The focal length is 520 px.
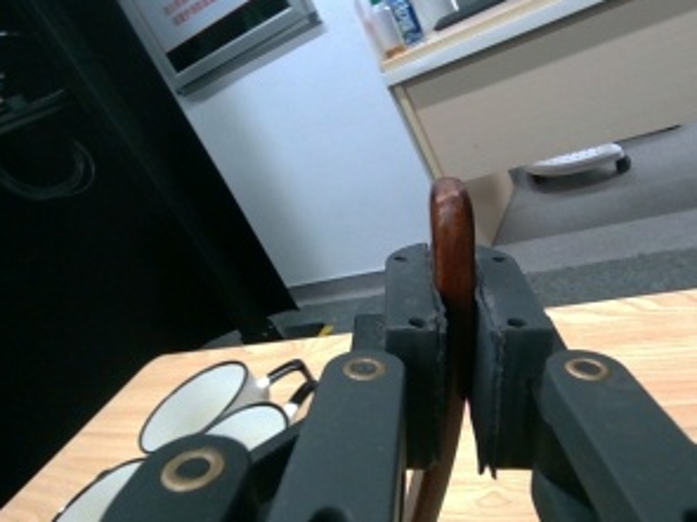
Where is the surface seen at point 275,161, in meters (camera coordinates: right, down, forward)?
(-0.246, -0.343, 1.803)

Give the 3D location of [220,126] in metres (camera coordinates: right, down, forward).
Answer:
(-0.432, -0.464, 1.813)

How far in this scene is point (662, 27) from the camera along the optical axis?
1.08m

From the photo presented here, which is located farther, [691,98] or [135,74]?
[135,74]

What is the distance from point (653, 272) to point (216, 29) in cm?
145.3

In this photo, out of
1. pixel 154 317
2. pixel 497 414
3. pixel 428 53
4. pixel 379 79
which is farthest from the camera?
pixel 154 317

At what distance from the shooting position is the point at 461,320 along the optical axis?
88 mm

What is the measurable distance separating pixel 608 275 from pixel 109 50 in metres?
1.51

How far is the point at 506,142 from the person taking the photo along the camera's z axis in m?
1.42

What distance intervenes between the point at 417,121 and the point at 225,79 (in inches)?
25.59

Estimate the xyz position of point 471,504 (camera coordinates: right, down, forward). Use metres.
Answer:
(0.076, 0.151, 0.312)

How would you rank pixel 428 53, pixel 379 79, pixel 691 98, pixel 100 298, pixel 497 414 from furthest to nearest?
pixel 100 298 > pixel 379 79 > pixel 428 53 > pixel 691 98 > pixel 497 414

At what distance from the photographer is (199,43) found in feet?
5.48

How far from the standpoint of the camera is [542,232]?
168.6cm

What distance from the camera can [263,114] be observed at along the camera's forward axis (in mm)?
1710

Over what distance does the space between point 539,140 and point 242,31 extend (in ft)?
3.10

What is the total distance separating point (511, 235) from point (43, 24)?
1.50 m

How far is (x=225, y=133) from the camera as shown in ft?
5.98

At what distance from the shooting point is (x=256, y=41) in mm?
1561

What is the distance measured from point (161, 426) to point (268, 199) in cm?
156.4

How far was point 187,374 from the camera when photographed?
669 mm

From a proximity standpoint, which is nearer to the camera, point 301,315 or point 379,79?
point 379,79

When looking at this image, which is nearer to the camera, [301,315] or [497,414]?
[497,414]
